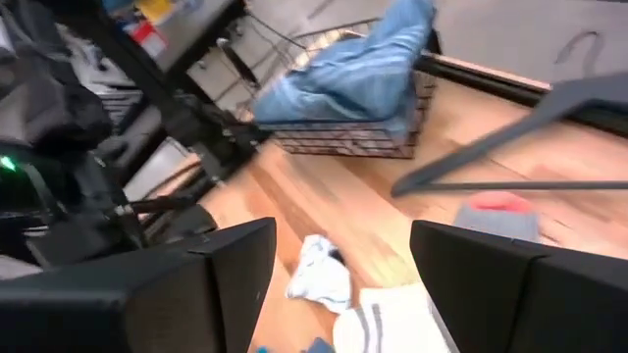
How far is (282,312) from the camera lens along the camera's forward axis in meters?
0.432

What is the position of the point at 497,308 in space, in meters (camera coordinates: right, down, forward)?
(0.041, 0.029, 0.071)

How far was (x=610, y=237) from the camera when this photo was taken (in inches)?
12.08

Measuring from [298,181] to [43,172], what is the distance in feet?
1.165

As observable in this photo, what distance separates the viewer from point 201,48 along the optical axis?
93.5 centimetres

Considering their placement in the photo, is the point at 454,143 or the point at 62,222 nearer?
the point at 62,222

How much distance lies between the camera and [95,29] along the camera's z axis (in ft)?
1.524

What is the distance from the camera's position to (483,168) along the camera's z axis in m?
0.410

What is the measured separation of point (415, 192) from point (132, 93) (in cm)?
95.7

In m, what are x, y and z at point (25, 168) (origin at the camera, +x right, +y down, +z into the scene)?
(-0.243, -0.009, 0.263)

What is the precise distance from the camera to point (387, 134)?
1.375ft

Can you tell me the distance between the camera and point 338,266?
413 mm

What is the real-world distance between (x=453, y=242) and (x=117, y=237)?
0.296 meters

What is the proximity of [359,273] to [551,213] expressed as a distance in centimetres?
22.8

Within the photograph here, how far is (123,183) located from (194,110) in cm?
40.0

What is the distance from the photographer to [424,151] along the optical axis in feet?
1.541

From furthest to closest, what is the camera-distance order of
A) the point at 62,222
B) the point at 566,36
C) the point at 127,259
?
1. the point at 566,36
2. the point at 62,222
3. the point at 127,259

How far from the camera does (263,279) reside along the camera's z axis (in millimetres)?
95

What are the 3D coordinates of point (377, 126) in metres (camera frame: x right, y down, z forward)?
(0.078, -0.067, 0.408)

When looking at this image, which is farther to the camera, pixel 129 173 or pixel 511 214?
pixel 129 173

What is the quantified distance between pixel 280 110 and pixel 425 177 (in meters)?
0.225

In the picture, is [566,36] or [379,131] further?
[566,36]

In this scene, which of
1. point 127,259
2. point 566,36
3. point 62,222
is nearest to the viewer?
point 127,259
